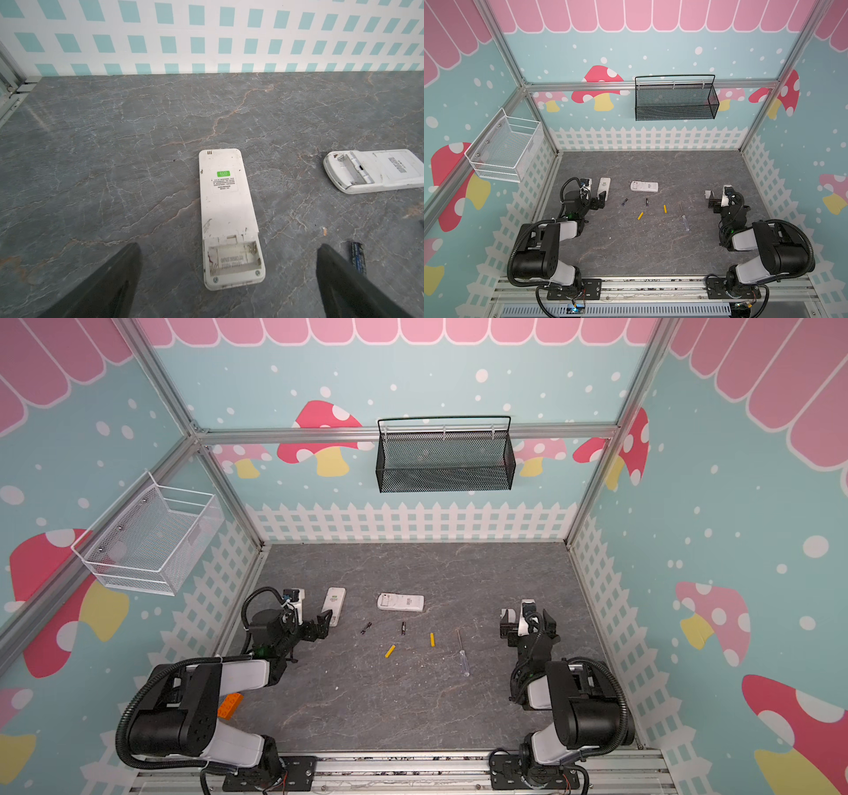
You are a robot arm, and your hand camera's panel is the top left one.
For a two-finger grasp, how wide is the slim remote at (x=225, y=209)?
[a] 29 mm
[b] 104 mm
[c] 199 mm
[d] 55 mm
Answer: d
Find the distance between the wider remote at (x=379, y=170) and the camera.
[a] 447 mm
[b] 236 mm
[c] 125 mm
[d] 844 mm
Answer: b
